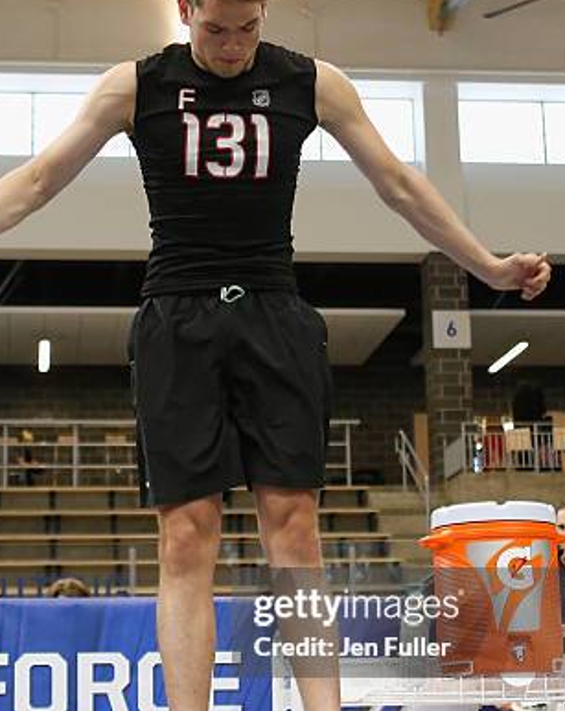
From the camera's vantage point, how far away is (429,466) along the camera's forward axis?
17631 mm

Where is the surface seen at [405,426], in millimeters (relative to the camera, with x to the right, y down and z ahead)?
(2125, 1223, 23318)

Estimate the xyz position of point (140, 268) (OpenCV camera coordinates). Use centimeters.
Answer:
(-198, -122, 1892)

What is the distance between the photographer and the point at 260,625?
3.24 m

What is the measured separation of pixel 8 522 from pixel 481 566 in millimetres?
12722

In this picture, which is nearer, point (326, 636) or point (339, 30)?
point (326, 636)

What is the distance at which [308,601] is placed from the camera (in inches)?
106

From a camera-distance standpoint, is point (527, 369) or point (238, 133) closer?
point (238, 133)

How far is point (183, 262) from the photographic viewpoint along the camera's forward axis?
8.82ft

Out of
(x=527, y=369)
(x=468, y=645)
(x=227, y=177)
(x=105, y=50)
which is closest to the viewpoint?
(x=227, y=177)

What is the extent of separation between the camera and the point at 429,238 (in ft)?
9.50

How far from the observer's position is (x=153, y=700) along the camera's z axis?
421cm

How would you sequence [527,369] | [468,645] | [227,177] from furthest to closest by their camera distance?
[527,369]
[468,645]
[227,177]

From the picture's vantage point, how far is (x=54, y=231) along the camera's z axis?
16985 mm

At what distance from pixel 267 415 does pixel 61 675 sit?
1918 millimetres

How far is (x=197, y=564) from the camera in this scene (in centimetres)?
263

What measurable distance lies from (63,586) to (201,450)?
4424mm

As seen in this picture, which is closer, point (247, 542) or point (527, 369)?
point (247, 542)

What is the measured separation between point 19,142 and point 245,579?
45.5 feet

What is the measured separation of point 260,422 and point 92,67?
1525 centimetres

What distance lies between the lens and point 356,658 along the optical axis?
3.54m

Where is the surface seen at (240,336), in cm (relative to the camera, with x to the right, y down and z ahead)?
(-8, -4, 262)

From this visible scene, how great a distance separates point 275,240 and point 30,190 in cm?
50
